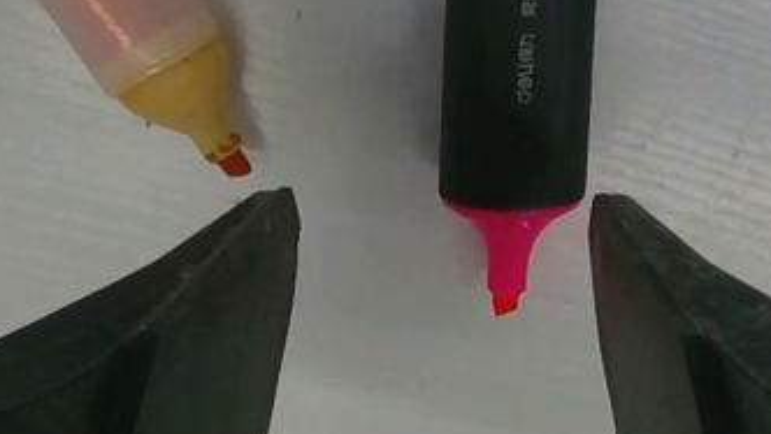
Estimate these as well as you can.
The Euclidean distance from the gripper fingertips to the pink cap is 2.2 cm.
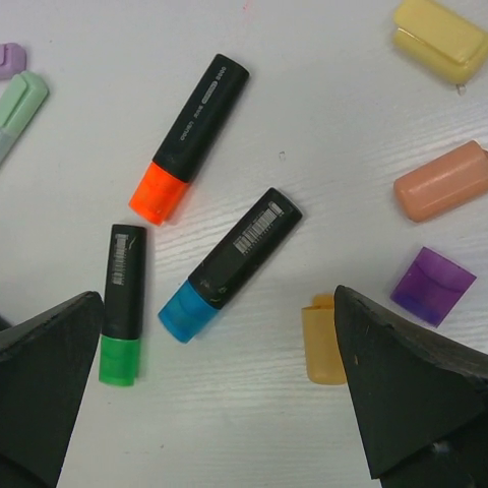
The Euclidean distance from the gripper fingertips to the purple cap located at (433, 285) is 10.8 cm.
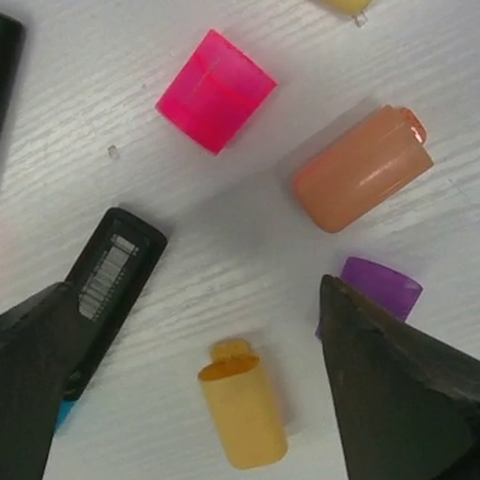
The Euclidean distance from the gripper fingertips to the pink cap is 6.4 cm.
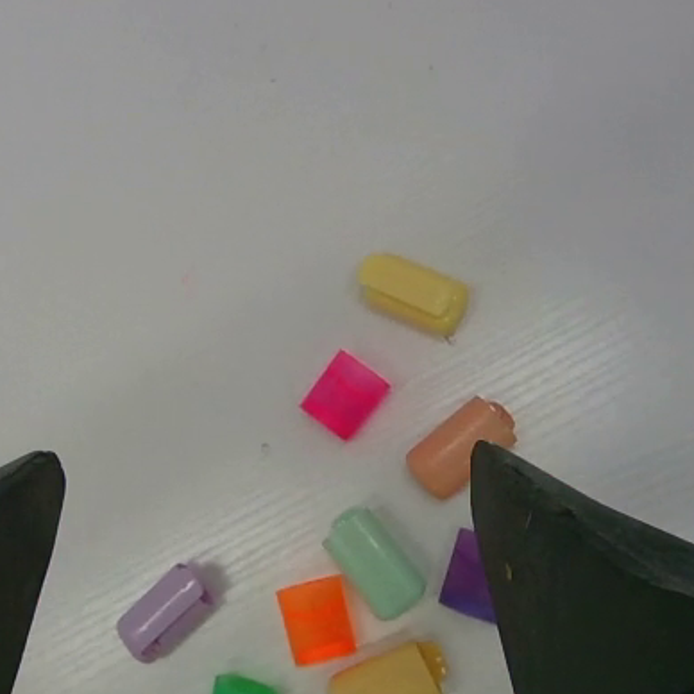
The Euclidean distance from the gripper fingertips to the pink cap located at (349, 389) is 14.9 cm.
